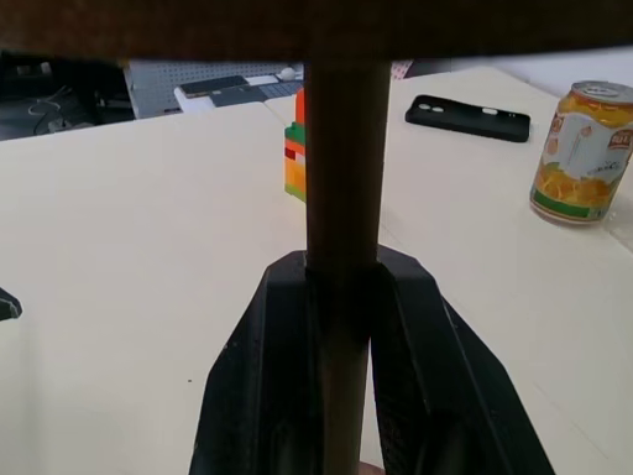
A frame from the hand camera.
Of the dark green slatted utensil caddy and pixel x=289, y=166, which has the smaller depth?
not found
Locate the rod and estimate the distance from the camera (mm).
x=344, y=171, 73 mm
